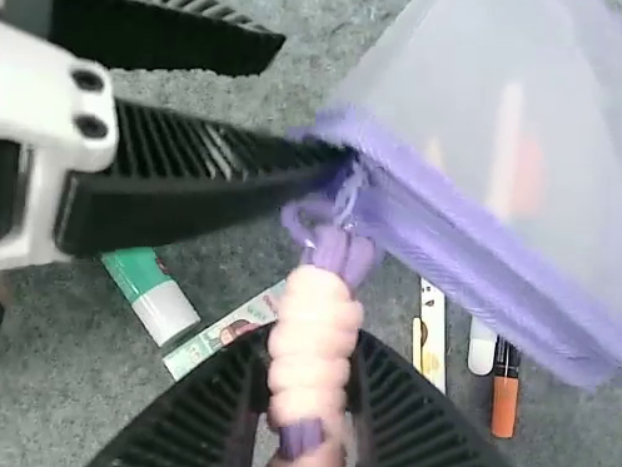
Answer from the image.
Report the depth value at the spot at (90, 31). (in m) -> 0.134 metres.
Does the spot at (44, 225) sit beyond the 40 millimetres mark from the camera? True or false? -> True.
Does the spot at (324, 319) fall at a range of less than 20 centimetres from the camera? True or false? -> True.
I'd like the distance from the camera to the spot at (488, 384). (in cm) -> 24.8 centimetres.
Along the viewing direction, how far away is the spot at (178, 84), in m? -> 0.275 metres.
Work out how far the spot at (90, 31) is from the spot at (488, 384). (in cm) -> 20.7 centimetres.
